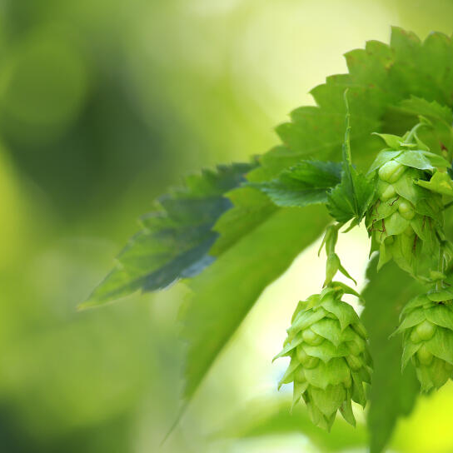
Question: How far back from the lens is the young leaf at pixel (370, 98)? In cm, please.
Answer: 29.3 cm

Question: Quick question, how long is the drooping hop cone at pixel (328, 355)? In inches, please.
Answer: 1.3 in

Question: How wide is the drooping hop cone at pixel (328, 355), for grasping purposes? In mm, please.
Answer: 21 mm

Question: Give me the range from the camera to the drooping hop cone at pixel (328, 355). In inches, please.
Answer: 10.3 in

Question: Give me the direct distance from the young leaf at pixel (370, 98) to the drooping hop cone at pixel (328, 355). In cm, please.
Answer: 7.2 cm

